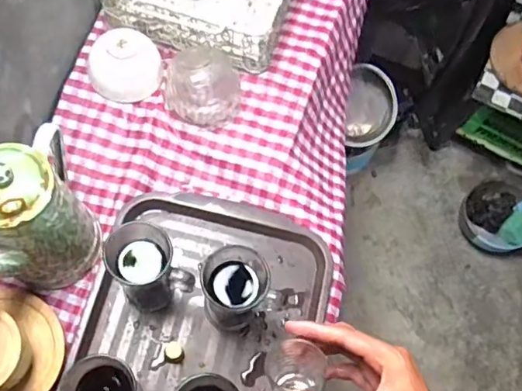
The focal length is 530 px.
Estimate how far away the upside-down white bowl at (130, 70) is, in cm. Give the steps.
Edges: (125, 27), (125, 104)
True span ≈ 11.3 cm
Span in the image = 104 - 27 = 77 px
Depth = focal length * true span / span in the image = 530 * 11.3 / 77 = 77.8 cm
